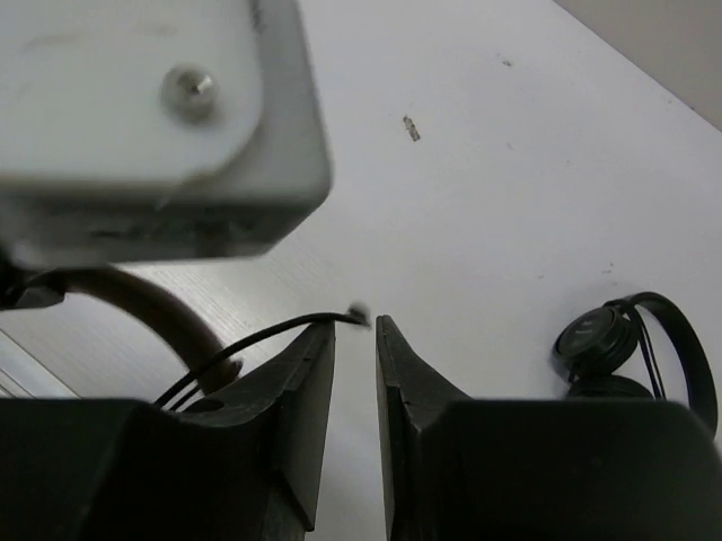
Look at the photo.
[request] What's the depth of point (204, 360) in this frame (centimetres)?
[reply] 16.4 cm
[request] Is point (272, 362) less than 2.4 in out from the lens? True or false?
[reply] false
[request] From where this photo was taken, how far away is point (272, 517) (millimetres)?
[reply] 67 mm
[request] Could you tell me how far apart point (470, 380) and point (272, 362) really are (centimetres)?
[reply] 33.1 cm
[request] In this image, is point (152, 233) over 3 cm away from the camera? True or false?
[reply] true
